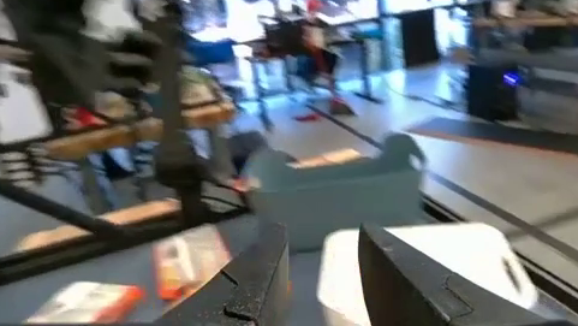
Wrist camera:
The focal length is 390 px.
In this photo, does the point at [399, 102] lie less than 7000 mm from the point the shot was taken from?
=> yes
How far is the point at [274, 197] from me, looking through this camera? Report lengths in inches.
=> 20.7 in
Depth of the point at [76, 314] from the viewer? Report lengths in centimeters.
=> 42.8 cm
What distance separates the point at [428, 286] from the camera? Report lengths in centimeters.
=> 6.8 cm
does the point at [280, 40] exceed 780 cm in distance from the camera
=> no
